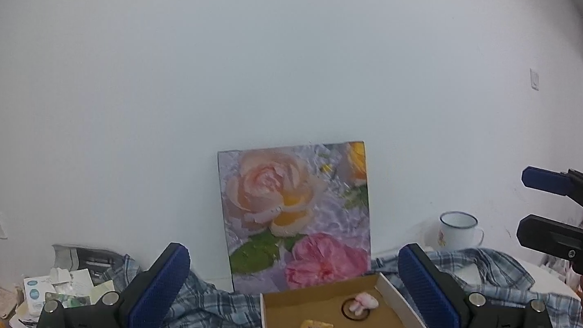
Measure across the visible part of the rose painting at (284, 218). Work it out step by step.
Physical size ≈ 29.8 cm
Opposite edges: (224, 223), (368, 213)
Size in pixels = √((368 − 224)² + (223 − 213)²) = 144 px
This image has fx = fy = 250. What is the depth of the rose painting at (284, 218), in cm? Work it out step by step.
Depth = focal length × physical size / size in pixels = 250 × 29.8 / 144 = 51.7 cm
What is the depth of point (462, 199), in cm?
64.5
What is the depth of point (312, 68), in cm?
49.5
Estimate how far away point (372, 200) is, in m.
0.58
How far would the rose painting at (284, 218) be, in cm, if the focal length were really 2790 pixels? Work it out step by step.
Depth = focal length × physical size / size in pixels = 2790 × 29.8 / 144 = 577.4 cm
